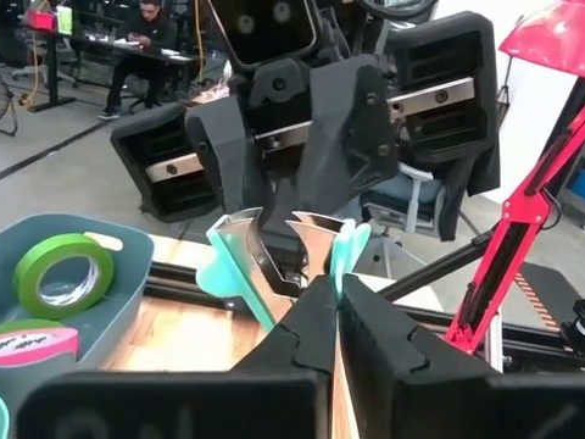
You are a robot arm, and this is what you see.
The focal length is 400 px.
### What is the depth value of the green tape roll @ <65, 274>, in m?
0.579 m

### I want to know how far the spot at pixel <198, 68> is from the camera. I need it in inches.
140.5 in

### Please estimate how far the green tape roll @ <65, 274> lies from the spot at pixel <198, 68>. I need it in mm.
3354 mm

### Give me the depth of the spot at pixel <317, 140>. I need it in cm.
15.2 cm

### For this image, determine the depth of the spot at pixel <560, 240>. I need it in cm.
355.7 cm

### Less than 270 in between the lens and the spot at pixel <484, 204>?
Yes

